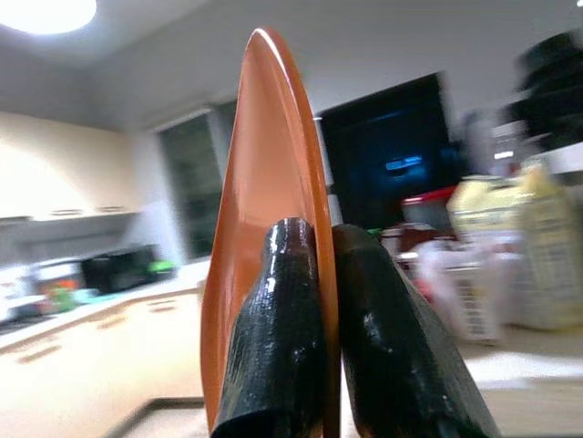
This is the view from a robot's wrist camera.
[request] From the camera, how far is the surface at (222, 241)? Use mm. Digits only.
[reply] 235
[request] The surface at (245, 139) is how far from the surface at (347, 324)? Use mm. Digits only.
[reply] 133
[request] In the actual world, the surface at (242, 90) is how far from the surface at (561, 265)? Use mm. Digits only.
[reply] 495
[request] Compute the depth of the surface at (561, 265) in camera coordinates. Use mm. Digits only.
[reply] 470
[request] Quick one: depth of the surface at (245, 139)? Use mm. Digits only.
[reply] 180
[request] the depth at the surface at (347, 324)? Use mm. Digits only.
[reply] 64
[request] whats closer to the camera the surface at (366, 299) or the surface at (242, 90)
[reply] surface at (366, 299)
